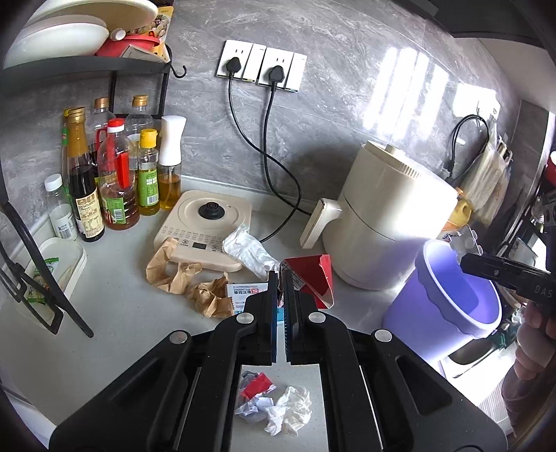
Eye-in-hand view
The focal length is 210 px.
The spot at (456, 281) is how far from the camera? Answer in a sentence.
The spot at (456, 281) sits about 0.297 meters away.

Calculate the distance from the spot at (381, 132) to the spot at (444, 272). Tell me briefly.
Roughly 0.350 meters.

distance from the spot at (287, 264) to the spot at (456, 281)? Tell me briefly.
Around 0.385 meters, point to point.

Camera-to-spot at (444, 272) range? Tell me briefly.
Depth: 0.313 meters.

